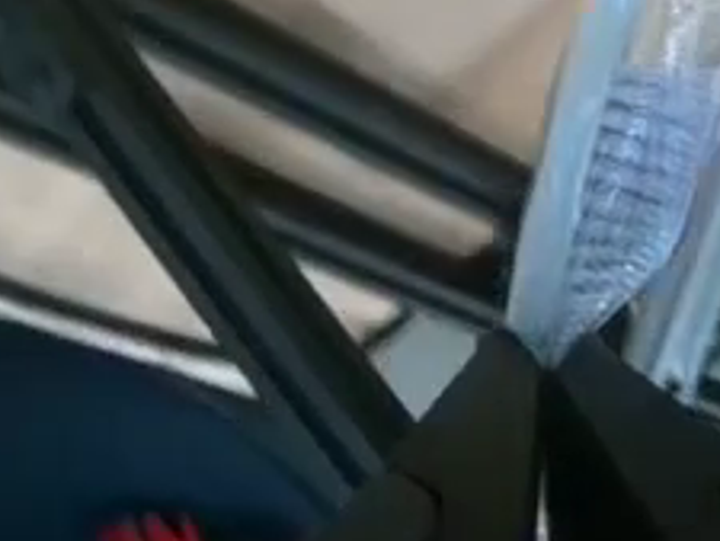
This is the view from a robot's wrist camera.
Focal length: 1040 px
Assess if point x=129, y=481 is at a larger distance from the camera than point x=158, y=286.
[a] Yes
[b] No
a

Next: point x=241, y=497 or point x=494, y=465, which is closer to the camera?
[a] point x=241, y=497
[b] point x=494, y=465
b

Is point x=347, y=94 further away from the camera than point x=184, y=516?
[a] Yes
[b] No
b

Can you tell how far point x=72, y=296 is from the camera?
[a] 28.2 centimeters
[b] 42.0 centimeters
b

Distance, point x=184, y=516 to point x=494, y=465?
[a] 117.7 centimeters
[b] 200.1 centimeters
a

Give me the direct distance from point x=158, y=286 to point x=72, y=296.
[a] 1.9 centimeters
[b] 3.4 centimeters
b

